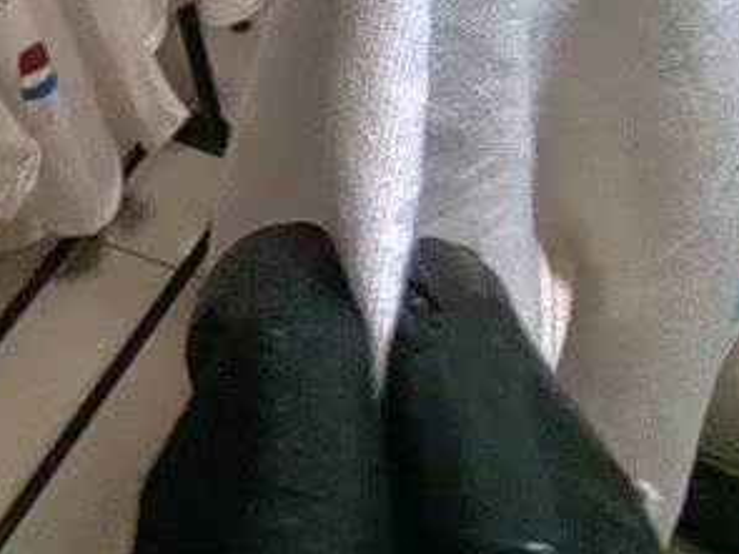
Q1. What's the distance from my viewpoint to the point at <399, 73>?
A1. Approximately 3.1 in.

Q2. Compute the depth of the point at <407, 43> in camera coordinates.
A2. 3.1 in or so.

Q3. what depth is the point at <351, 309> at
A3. I'd say 2.9 in.

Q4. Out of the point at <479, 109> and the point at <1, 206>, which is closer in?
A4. The point at <479, 109> is closer.

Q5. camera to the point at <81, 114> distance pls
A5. Approximately 31.3 in.

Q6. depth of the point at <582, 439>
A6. Maybe 2.7 in.

